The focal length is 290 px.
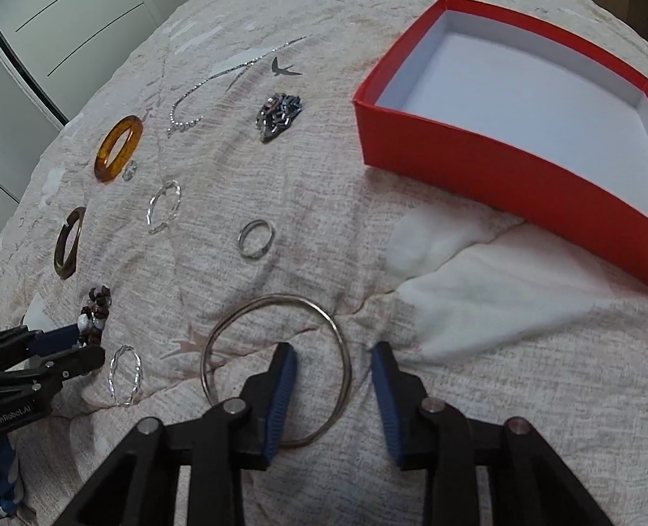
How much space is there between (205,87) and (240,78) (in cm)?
4.2

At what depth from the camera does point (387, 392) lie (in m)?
0.081

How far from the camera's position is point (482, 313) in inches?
3.64

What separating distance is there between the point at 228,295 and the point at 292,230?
4.3 centimetres

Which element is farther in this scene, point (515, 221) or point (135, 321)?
point (135, 321)

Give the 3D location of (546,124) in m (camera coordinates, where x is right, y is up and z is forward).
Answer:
(0.135, 0.088, 0.127)

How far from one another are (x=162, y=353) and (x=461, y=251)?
0.153 m

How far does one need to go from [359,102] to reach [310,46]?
17.9 centimetres

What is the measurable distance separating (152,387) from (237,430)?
9.8 cm

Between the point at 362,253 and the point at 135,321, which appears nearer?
the point at 362,253

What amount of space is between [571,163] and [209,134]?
236 millimetres

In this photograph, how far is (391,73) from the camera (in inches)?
4.83

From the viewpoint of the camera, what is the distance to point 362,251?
119 millimetres

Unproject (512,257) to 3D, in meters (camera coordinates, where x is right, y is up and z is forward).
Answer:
(0.075, 0.003, 0.100)

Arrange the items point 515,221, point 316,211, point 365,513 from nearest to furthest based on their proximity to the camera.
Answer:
point 365,513, point 515,221, point 316,211

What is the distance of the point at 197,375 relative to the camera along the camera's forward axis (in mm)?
124

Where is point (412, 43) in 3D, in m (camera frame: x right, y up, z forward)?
(0.051, 0.133, 0.134)

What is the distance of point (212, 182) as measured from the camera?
165mm

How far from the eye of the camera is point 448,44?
17.8cm

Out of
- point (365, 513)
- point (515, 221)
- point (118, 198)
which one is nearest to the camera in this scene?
point (365, 513)

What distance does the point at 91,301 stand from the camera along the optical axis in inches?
6.69

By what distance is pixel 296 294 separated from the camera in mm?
122

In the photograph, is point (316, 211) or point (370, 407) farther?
point (316, 211)
